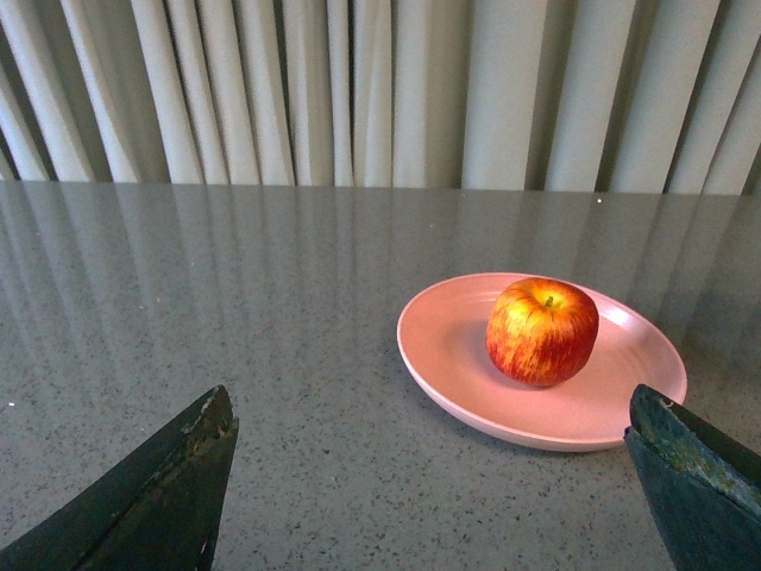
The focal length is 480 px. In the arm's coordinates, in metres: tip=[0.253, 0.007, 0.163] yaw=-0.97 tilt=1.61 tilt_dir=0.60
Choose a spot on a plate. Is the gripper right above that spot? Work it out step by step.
Plate: pixel (452, 381)
Where the gripper would land: below the image
Error right in the image ≈ 0.047 m
Error up in the image ≈ 0.185 m
Image right, in the arm's axes = (cos(yaw), sin(yaw)) = (cos(-0.97), sin(-0.97)) = (0.565, -0.825)
Image up, in the arm's axes = (-sin(yaw), cos(yaw)) = (0.825, 0.565)
Move = error right × image right + error up × image up = 0.047 × (0.565, -0.825) + 0.185 × (0.825, 0.565) = (0.179, 0.066) m
Goal = tip + move = (0.253, 0.007) + (0.179, 0.066) = (0.432, 0.073) m
Length of the move = √(0.179² + 0.066²) = 0.191 m
Lined up (within 0.02 m)? 0.191 ≥ 0.02, so no
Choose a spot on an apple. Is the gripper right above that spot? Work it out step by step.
Apple: pixel (543, 330)
Where the gripper would land: below the image
Error right in the image ≈ 0.095 m
Error up in the image ≈ 0.167 m
Image right, in the arm's axes = (cos(yaw), sin(yaw)) = (cos(-0.97), sin(-0.97)) = (0.565, -0.825)
Image up, in the arm's axes = (-sin(yaw), cos(yaw)) = (0.825, 0.565)
Move = error right × image right + error up × image up = 0.095 × (0.565, -0.825) + 0.167 × (0.825, 0.565) = (0.191, 0.016) m
Goal = tip + move = (0.253, 0.007) + (0.191, 0.016) = (0.444, 0.023) m
Length of the move = √(0.191² + 0.016²) = 0.192 m
Lined up (within 0.02 m)? 0.192 ≥ 0.02, so no
